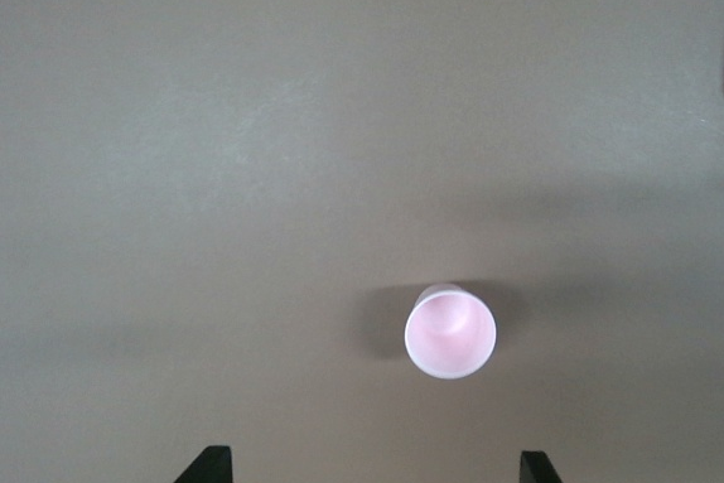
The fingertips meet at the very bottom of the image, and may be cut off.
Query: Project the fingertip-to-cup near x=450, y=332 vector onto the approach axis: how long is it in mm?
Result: 320 mm
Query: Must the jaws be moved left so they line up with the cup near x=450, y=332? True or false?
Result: False
